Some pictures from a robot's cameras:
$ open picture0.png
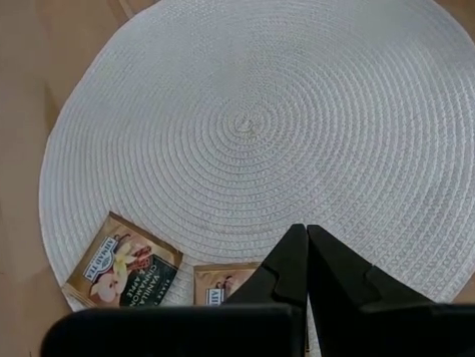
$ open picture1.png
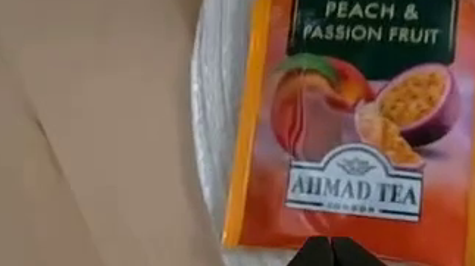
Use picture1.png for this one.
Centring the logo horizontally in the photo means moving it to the left.
